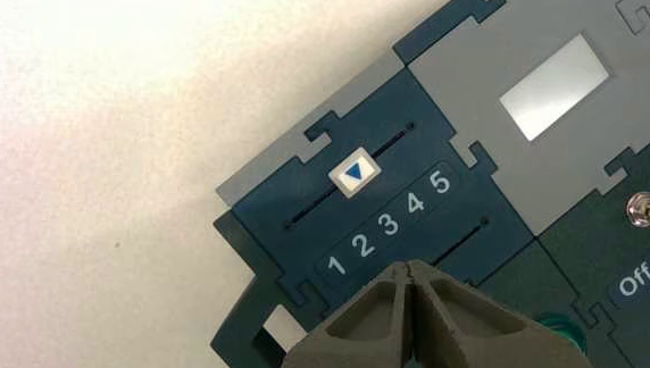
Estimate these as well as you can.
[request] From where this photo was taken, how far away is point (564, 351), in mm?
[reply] That's 78 mm.
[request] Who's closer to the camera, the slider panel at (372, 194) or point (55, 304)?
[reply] That's the slider panel at (372, 194).
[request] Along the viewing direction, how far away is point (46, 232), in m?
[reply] Close to 0.307 m.
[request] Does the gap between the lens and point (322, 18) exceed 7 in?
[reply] yes
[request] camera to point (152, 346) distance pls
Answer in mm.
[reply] About 312 mm.
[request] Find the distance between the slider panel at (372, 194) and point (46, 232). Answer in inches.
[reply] I get 8.1 in.
